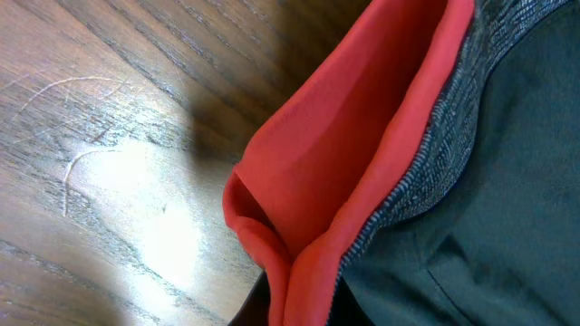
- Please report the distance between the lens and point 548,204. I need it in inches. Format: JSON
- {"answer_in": 5.4}
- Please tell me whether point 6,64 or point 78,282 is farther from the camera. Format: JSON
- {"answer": "point 78,282"}
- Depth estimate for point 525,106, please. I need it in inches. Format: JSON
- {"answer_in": 4.7}
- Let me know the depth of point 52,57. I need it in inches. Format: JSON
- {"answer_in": 3.5}
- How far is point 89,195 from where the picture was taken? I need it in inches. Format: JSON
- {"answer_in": 4.1}
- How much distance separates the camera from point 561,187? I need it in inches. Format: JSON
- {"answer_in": 5.3}
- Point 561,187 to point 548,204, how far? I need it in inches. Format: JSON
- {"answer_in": 0.4}
